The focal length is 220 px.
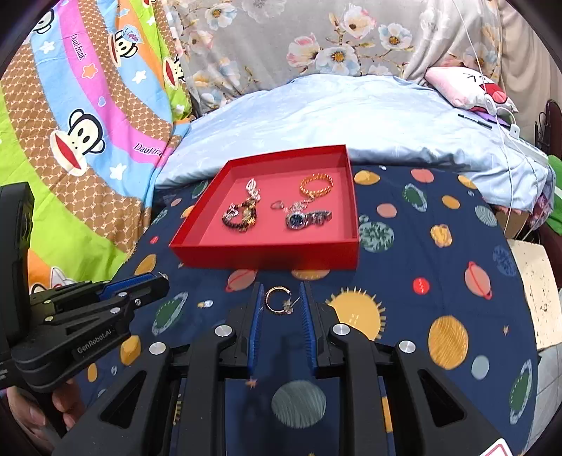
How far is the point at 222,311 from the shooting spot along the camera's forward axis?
0.239 m

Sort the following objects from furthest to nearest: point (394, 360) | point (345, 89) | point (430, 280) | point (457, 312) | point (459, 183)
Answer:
point (345, 89) → point (459, 183) → point (430, 280) → point (457, 312) → point (394, 360)

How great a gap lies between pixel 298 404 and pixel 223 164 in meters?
0.459

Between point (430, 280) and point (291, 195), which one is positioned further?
point (291, 195)

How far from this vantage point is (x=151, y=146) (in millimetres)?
583

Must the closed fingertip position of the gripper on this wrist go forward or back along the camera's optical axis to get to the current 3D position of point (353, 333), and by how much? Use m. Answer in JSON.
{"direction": "back", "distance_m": 0.054}

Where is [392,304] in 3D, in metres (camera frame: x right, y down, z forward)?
(0.114, 0.070, 0.196)

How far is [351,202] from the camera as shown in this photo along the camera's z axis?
0.291 m

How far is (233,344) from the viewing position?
0.244 ft

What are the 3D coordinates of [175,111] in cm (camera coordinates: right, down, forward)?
(-50.9, -59.8, 82.1)

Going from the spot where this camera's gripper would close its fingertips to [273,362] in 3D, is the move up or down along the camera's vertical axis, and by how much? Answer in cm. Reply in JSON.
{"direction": "down", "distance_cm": 8.6}

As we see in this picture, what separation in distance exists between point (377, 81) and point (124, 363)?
1289mm

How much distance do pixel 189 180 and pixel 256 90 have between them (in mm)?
846

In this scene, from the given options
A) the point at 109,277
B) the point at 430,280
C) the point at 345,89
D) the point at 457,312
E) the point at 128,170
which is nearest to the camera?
the point at 457,312

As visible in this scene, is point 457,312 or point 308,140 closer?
point 457,312

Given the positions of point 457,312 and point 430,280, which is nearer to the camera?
point 457,312

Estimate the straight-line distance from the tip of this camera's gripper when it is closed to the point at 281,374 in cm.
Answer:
10.5

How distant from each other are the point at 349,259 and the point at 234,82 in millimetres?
1193

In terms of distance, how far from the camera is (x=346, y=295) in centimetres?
21.8

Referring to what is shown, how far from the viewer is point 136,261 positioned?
349 mm

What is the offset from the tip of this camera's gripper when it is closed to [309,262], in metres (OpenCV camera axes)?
(0.029, -0.008, 0.110)

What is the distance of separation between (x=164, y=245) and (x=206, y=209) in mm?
107

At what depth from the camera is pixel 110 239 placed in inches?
15.50

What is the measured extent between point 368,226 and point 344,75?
40.20 inches

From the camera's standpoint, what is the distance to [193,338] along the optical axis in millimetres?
221

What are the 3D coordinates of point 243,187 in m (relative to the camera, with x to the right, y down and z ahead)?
(-0.077, -0.098, 0.425)

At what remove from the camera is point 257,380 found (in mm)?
176
